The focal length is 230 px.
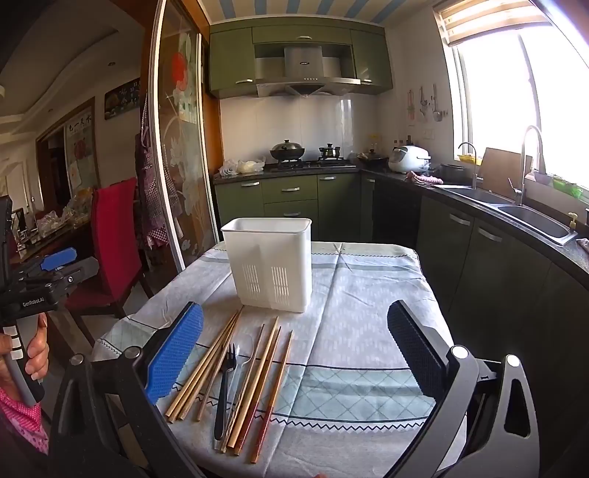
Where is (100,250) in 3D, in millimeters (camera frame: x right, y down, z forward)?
(-886, 35, 766)

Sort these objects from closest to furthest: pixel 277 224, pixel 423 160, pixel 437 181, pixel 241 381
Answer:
1. pixel 241 381
2. pixel 277 224
3. pixel 437 181
4. pixel 423 160

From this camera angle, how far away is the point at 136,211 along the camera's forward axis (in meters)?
1.32

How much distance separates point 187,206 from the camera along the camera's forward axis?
4.170 feet

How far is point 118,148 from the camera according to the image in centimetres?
198.6

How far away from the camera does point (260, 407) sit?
0.23 m

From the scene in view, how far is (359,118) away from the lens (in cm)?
216.0

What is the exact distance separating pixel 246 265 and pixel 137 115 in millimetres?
2747

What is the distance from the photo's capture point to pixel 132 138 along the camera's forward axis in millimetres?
1981

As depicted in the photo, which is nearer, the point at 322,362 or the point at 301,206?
the point at 322,362

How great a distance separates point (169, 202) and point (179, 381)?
3.191 ft

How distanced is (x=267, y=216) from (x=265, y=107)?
1181mm

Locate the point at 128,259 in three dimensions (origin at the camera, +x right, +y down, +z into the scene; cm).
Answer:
(-95.2, 9.4, 106.7)

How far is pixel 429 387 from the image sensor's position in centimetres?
6.2

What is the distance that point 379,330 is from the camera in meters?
0.33

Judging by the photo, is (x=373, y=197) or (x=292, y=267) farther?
(x=373, y=197)

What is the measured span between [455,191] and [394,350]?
1.14 meters

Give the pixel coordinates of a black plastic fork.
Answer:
(222,390)

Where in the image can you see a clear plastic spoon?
(241,360)
